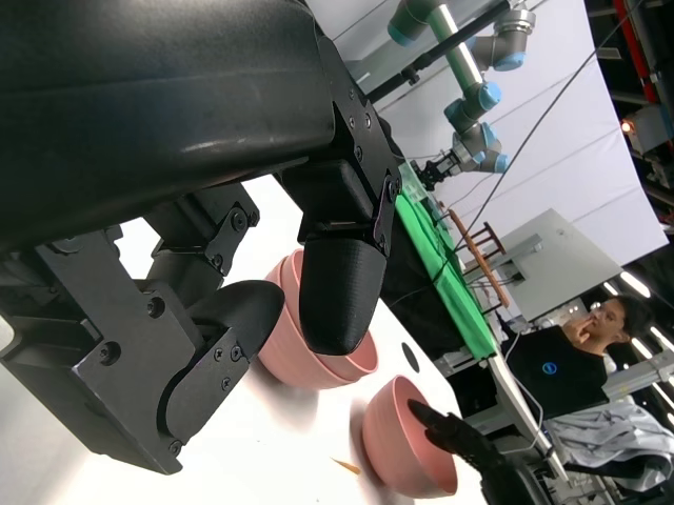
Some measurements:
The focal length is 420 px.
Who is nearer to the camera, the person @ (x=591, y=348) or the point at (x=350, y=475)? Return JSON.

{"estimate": "point at (x=350, y=475)"}

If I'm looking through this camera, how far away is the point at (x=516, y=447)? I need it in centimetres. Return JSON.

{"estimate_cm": 134.3}

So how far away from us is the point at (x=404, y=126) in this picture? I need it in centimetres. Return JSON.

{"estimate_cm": 191.5}

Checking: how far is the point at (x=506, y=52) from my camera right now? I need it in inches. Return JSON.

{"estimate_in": 64.3}

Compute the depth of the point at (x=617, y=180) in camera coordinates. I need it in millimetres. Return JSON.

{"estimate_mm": 2332}

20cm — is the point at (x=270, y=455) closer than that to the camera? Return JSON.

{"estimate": false}

